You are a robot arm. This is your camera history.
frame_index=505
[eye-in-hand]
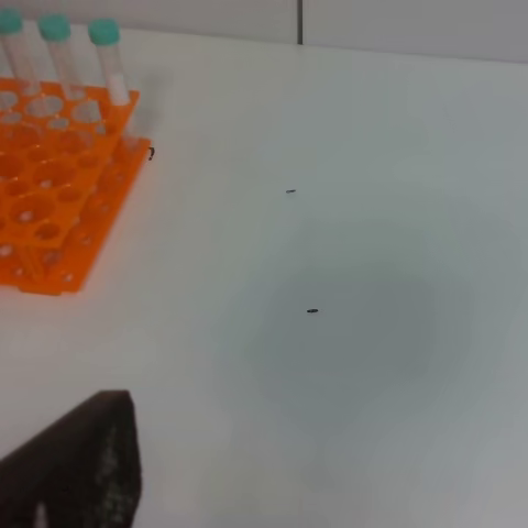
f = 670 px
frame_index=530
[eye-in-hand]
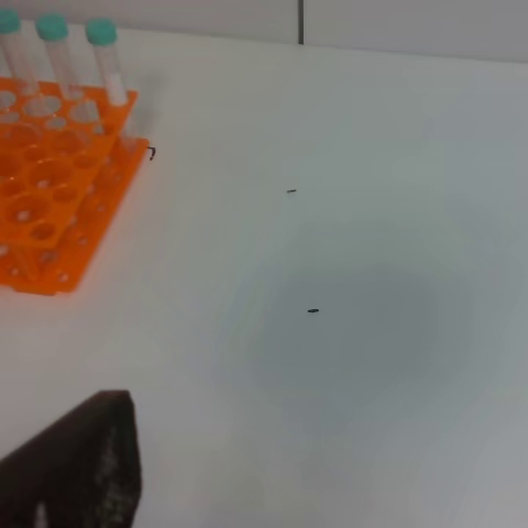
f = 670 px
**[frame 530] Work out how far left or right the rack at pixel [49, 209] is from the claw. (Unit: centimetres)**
19.5 cm left

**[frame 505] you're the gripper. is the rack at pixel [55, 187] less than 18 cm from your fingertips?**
nope

